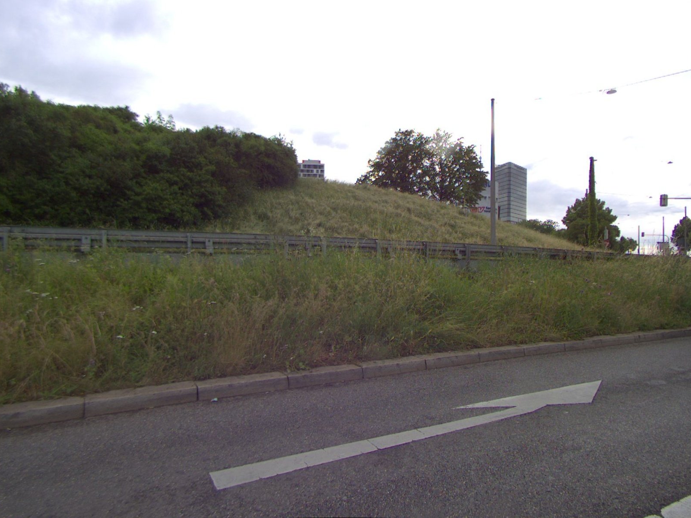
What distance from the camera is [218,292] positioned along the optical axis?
20.2ft

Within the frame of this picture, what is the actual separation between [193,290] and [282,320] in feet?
4.38

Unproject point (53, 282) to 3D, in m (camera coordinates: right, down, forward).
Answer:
(-4.07, 0.31, 5.91)

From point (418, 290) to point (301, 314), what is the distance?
228cm

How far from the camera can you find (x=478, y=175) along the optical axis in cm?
4910

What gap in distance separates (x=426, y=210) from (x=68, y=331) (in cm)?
3480

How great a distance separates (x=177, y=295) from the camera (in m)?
5.77

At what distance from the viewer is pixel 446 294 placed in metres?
7.56

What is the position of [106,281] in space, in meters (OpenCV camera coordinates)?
(-3.45, 0.32, 6.12)

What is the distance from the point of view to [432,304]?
295 inches

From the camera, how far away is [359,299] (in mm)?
6778

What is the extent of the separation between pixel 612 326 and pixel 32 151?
22.9 m

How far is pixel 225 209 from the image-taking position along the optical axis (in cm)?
2566

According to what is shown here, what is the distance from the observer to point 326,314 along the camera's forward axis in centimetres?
636

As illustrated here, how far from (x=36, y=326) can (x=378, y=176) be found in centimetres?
4710

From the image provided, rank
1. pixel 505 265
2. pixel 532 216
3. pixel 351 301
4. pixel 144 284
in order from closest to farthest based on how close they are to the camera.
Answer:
pixel 144 284
pixel 351 301
pixel 505 265
pixel 532 216

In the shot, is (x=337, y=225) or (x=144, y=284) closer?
(x=144, y=284)

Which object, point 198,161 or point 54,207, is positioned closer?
point 54,207

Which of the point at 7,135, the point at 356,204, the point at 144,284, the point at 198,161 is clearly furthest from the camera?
the point at 356,204

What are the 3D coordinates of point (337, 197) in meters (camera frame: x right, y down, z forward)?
(-0.61, -4.75, 33.91)

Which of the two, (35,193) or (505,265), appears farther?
(35,193)

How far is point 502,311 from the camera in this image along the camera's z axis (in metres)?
7.37

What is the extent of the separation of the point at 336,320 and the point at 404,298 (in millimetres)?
1744
